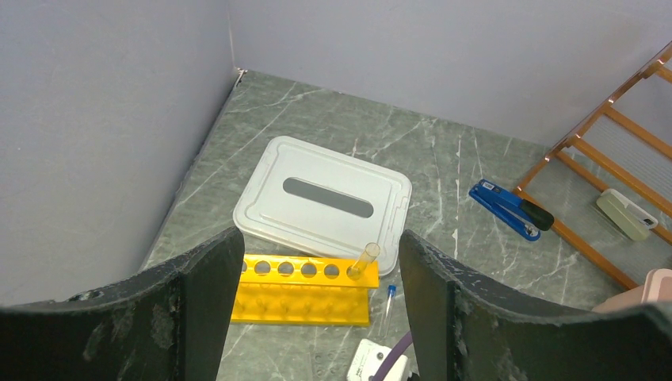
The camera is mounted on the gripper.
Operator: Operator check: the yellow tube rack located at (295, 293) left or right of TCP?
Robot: Left
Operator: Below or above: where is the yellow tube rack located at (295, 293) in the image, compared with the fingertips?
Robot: Below
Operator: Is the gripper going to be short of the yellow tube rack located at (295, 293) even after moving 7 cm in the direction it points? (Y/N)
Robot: Y
